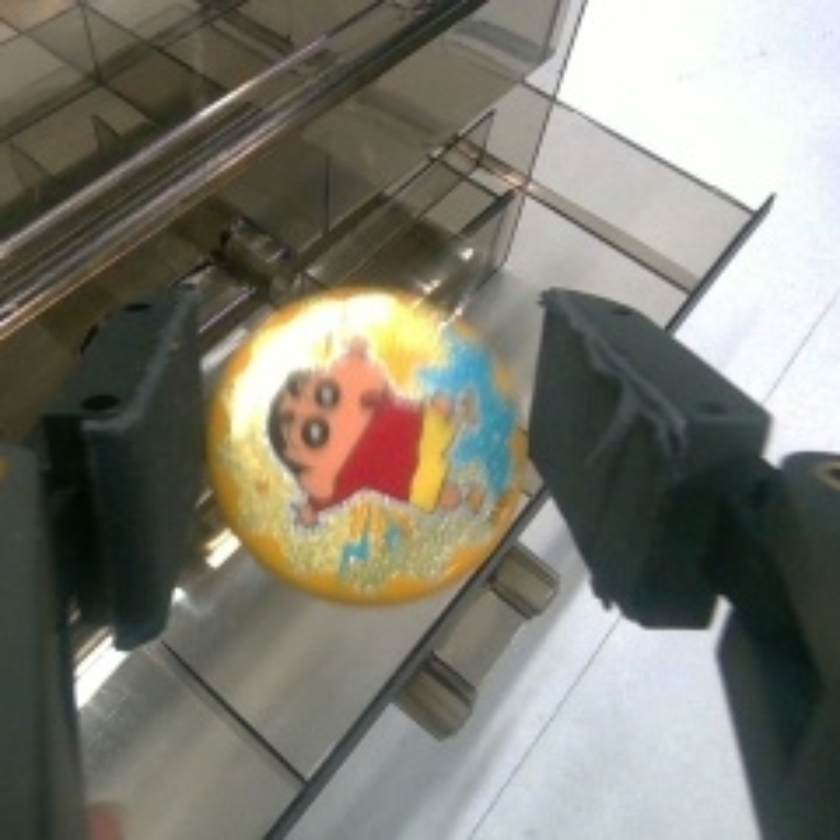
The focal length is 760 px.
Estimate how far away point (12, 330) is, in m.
0.092
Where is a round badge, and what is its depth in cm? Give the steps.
Location: (365, 439)
Edge pixels: (208, 446), (523, 446)
Apparent span = 523 − 208 = 315 px
Actual span ≈ 4.0 cm
Depth = focal length × actual span ÷ apparent span = 760 × 4.0 ÷ 315 = 9.7 cm
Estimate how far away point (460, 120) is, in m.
0.157
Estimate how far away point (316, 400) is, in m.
0.094
